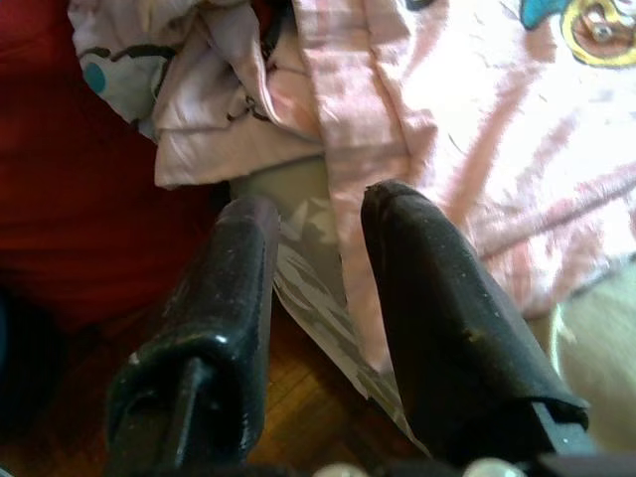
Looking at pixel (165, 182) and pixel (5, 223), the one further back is pixel (5, 223).
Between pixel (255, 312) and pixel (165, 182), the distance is 303mm.
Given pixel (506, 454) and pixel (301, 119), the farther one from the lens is pixel (301, 119).
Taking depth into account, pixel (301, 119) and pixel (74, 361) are 742mm apart.
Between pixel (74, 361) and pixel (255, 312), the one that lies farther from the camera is pixel (74, 361).
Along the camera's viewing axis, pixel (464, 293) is 62mm out.
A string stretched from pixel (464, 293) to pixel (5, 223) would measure 586mm.
